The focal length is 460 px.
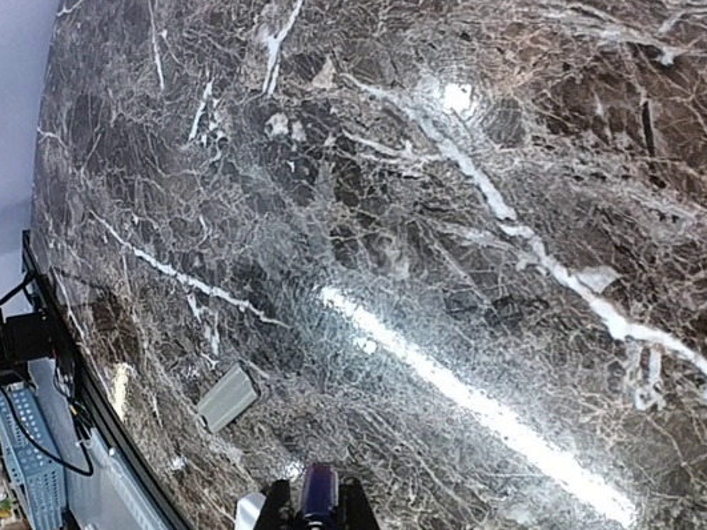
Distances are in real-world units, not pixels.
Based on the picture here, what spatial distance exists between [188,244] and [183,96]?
0.10 meters

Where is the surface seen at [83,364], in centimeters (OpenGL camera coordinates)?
(-31.1, -11.6, -45.4)

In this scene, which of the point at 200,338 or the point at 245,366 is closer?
the point at 245,366

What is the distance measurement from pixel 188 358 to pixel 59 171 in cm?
32.4

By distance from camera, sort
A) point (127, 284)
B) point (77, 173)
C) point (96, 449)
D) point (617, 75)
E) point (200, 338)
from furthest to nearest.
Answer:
point (96, 449), point (77, 173), point (127, 284), point (200, 338), point (617, 75)

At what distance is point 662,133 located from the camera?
0.11 meters

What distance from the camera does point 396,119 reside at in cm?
17.1

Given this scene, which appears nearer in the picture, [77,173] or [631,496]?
[631,496]

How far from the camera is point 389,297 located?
18.3 cm

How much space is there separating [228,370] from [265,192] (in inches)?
4.37

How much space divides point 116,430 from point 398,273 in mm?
389

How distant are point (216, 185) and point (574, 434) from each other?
21.5cm

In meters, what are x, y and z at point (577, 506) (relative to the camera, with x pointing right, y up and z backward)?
(0.085, -0.088, -0.139)

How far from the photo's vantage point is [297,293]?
216 millimetres

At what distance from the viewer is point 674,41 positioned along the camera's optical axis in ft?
0.34

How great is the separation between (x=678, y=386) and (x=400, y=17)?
0.17 metres

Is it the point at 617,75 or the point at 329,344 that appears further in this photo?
the point at 329,344

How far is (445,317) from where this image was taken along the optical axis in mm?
169

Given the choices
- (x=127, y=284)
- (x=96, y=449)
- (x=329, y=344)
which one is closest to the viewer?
(x=329, y=344)

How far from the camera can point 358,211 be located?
0.19m

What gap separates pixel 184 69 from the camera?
0.844 ft

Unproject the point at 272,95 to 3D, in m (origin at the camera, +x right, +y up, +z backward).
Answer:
(-0.039, 0.083, -0.211)

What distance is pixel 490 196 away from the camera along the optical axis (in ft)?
0.50
